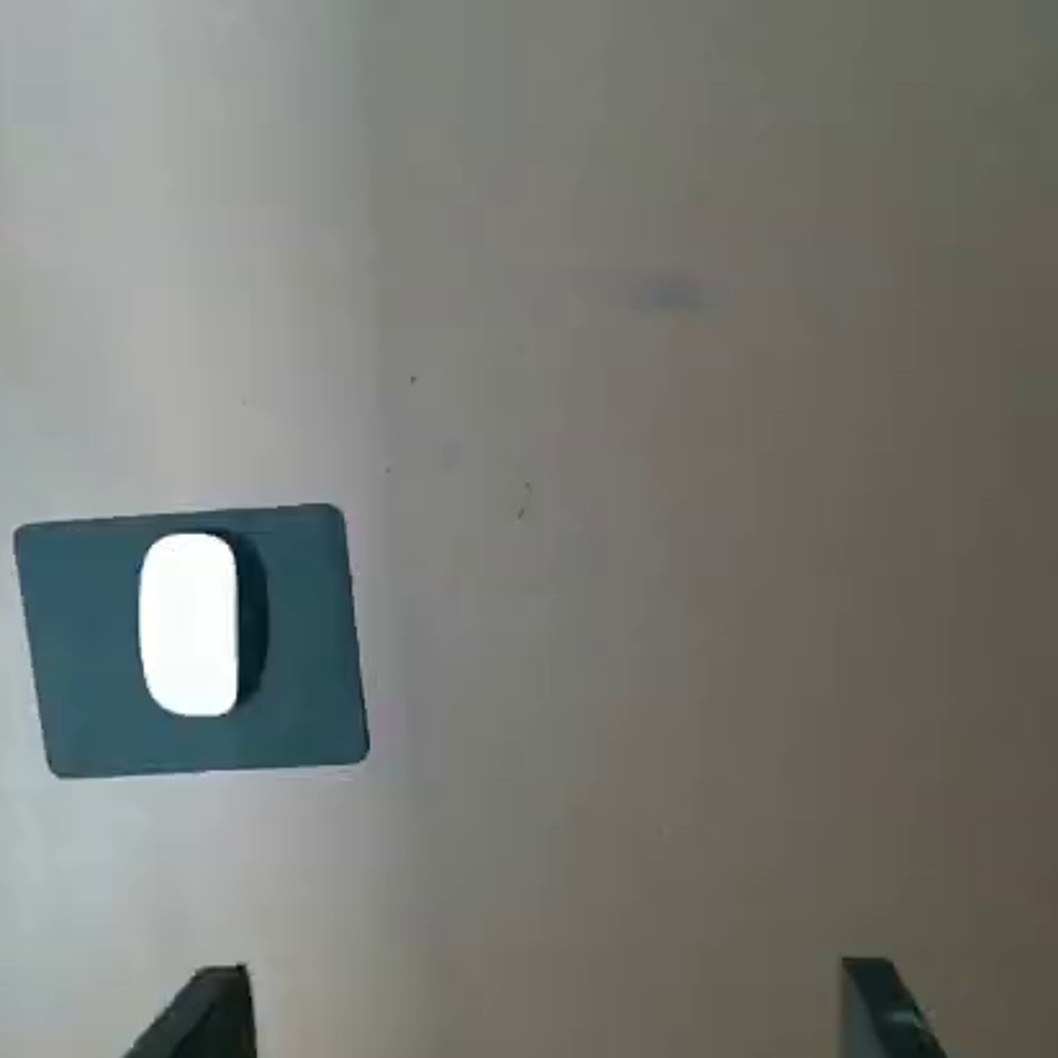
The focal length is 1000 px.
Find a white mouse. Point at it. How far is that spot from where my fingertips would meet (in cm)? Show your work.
Where the fingertips would meet: at (554, 969), depth ≈ 15.6 cm
White mouse: at (186, 584), depth ≈ 59.3 cm
Ahead = object depth - fingertip depth = 59.3 - 15.6 = 43.7 cm
Right of the fingertips ≈ -24.5 cm
Down from the fingertips ≈ -7.6 cm
Distance = √(ahead² + right² + down²) = √(43.7² + (-24.5)² + (-7.6)²) = 50.7 cm
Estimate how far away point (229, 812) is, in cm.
63.1
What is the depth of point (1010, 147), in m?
0.566
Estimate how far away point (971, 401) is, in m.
0.585
